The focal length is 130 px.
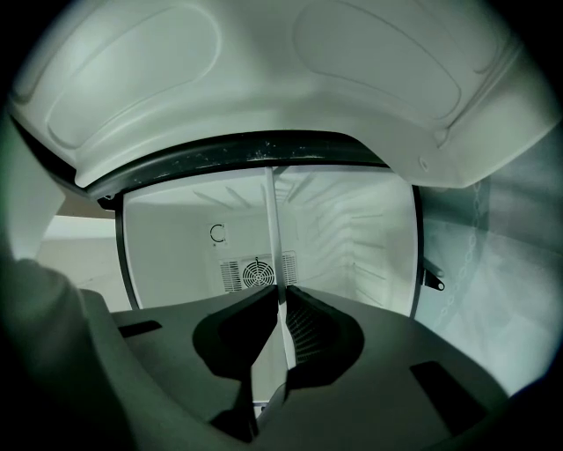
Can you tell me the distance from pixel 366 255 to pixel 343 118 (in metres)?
0.299

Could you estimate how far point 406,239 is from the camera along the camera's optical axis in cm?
17.2

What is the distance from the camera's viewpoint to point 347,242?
33.8 cm

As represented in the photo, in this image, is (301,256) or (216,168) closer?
(216,168)

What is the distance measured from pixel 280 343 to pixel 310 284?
190 mm

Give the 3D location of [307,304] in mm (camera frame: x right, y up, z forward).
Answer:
(16, -52, 77)

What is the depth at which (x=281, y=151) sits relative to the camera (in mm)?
90

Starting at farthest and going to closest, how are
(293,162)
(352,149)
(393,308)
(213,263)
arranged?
(213,263)
(393,308)
(293,162)
(352,149)

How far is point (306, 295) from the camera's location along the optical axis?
0.279 feet

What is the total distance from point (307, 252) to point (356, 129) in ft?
1.024

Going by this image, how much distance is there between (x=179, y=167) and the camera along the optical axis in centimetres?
9.4

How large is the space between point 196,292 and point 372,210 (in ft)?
1.397

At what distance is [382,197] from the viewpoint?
210 millimetres

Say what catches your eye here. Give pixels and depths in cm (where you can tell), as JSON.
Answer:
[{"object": "fan vent", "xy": [258, 273], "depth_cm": 32.7}, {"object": "shelf", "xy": [273, 230]}]

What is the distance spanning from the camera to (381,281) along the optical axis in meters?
0.229

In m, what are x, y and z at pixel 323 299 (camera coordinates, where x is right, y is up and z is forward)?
(0.026, -0.050, 0.078)

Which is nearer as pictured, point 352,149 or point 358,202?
point 352,149

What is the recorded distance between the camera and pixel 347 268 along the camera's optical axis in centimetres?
34.8
